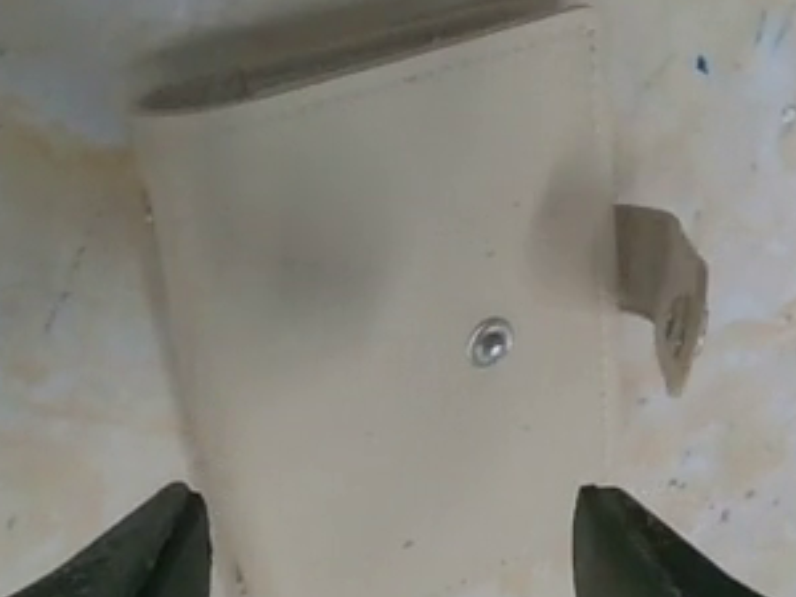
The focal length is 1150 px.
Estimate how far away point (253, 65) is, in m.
0.173
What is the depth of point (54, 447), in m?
0.186
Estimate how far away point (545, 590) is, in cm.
25.3
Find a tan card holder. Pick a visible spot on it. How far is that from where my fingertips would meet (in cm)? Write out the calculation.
Where the fingertips would meet: pixel (397, 511), depth ≈ 14.9 cm
Tan card holder: pixel (407, 258), depth ≈ 19.3 cm
Forward = object depth − fingertip depth = 19.3 − 14.9 = 4.4 cm
Right of the fingertips ≈ 0.0 cm
Down from the fingertips ≈ -3.6 cm
Straight-line distance = √(forward² + right² + down²) = √(4.4² + 0.0² + (-3.6)²) = 5.7 cm
